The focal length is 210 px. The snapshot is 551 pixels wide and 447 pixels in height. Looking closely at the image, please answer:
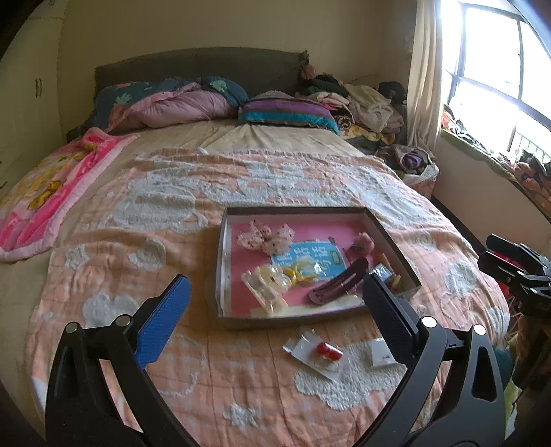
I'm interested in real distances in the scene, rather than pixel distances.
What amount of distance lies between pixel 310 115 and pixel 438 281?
44.25 inches

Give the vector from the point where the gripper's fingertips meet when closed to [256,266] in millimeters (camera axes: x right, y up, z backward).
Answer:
(-30, -40, -198)

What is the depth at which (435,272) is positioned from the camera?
0.34m

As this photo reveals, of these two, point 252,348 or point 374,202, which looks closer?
point 252,348

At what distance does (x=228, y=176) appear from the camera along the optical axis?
56.3cm

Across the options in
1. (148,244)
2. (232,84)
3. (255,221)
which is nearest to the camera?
(148,244)

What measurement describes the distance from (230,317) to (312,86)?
6.232 ft

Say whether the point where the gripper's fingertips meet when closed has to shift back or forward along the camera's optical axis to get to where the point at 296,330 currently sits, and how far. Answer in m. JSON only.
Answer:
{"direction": "forward", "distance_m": 0.114}

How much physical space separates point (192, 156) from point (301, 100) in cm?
89.1

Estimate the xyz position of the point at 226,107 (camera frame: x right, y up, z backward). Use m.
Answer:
(-0.298, 0.684, -1.145)

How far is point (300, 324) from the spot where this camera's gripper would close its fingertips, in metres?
0.15

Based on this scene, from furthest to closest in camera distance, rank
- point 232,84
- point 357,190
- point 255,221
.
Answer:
point 232,84 > point 357,190 > point 255,221

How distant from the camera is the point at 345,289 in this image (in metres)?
0.29

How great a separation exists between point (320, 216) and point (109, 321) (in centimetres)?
42.4

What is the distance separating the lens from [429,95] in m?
1.23

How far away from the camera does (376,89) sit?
1702mm

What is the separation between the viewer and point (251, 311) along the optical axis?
0.868ft

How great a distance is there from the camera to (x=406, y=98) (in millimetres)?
1530

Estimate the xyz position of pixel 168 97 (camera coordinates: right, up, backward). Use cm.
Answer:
(-62.7, 71.7, -98.7)

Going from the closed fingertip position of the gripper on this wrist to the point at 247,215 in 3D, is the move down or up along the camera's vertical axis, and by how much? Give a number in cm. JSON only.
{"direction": "up", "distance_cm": 4.1}

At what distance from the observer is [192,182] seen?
1.708ft

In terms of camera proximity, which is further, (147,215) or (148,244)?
(147,215)

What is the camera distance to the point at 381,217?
0.47 m

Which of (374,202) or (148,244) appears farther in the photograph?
(374,202)

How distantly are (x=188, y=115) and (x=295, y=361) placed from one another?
4.182 ft

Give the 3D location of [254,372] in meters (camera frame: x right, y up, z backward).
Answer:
(-0.024, -0.177, -0.196)

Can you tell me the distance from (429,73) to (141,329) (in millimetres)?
2178
